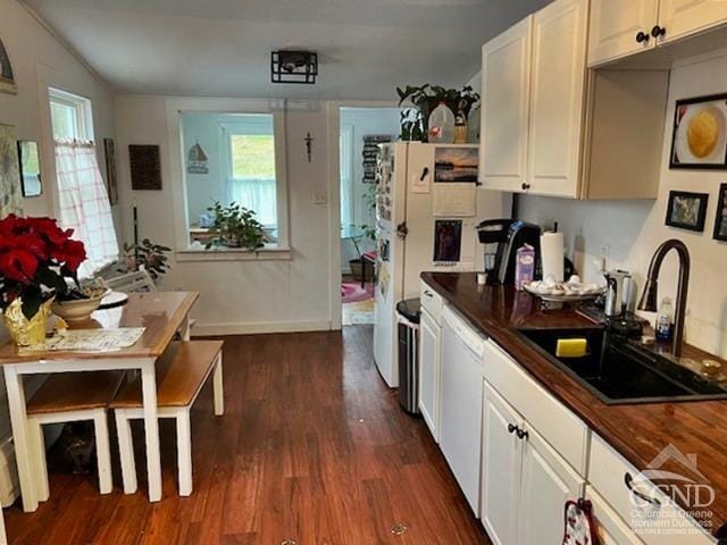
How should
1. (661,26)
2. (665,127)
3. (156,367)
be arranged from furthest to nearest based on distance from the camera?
(156,367) → (665,127) → (661,26)

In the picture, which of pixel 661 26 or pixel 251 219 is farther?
pixel 251 219

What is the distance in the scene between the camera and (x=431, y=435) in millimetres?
3057

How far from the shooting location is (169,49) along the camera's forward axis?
11.8 ft

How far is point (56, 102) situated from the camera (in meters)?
3.44

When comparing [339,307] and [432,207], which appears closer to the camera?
[432,207]

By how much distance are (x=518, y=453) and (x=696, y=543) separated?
2.56ft

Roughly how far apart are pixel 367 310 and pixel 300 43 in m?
2.99

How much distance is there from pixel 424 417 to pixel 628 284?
146 cm

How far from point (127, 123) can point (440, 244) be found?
9.44 ft

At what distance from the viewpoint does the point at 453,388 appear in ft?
8.20

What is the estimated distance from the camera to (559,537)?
1.49m

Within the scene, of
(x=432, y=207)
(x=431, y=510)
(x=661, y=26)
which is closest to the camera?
(x=661, y=26)

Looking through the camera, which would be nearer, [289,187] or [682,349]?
[682,349]

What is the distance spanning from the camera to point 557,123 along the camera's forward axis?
2.11 meters

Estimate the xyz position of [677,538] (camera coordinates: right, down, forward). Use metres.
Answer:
(0.59, 0.50, 1.03)

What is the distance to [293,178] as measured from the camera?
477 cm

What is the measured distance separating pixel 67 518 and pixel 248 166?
5029 mm

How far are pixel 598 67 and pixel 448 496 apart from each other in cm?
191

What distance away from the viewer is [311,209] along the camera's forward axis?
485 cm

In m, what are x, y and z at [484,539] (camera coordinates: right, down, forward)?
(0.49, 1.09, 2.21)

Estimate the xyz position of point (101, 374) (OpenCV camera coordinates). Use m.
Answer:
(-1.32, 0.51, 2.73)

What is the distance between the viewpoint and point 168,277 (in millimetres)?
4812
